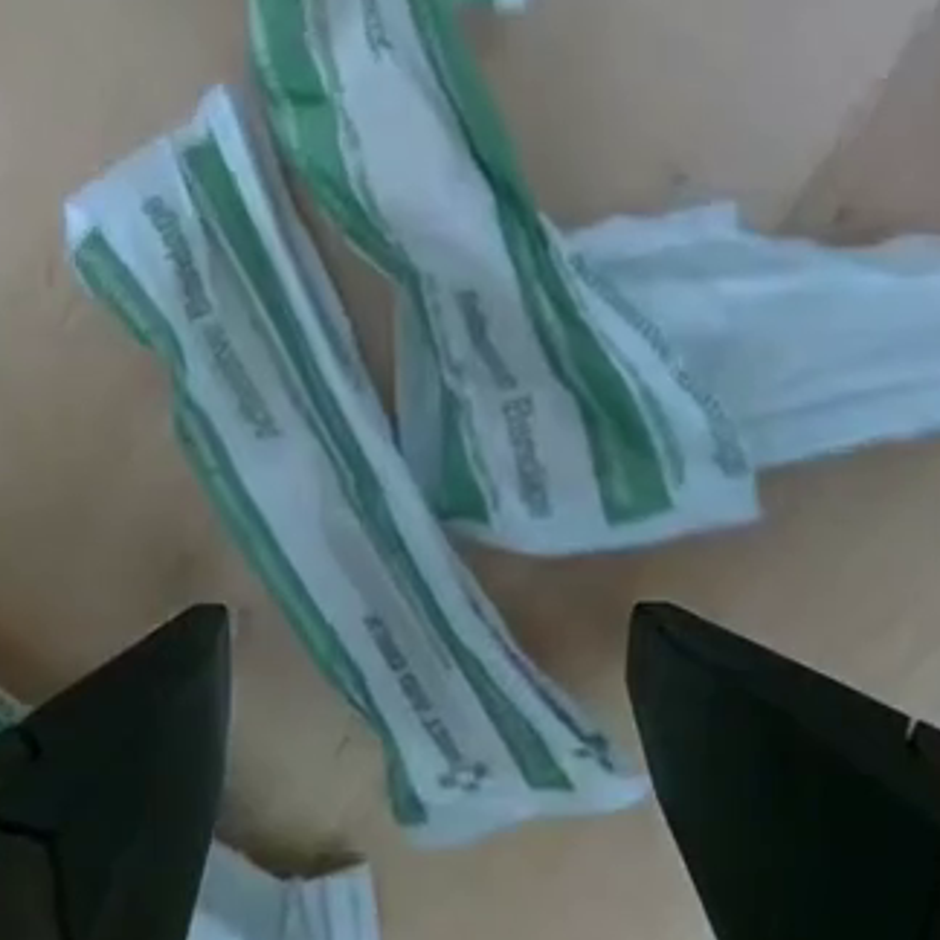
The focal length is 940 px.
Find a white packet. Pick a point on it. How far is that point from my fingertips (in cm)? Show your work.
Where the fingertips would meet: at (425, 634), depth ≈ 11.0 cm
White packet: at (198, 262), depth ≈ 9.4 cm
Ahead = object depth − fingertip depth = 9.4 − 11.0 = -1.6 cm
Right of the fingertips ≈ -2.4 cm
Down from the fingertips ≈ -4.0 cm
Total distance = √(ahead² + right² + down²) = √((-1.6)² + (-2.4)² + (-4.0)²) = 4.9 cm
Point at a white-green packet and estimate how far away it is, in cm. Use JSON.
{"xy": [572, 451], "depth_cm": 9.6}
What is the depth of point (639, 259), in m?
0.092
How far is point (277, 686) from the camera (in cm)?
10.9
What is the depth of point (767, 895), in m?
0.077
